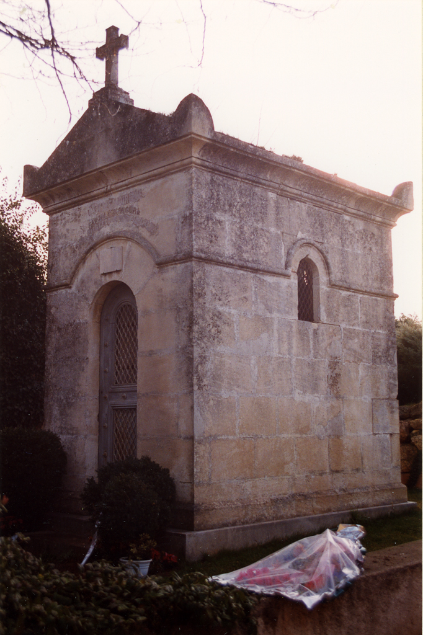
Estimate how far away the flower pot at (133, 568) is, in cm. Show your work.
Edge pixels: (119, 560), (151, 561)
Physical span ≈ 26.9 cm
Span in the image = √((151 − 119)² + (561 − 560)²) = 32 px
Focal length ≈ 650 px
Depth = focal length × physical span ÷ span in the image = 650 × 26.9 ÷ 32 = 546.4 cm
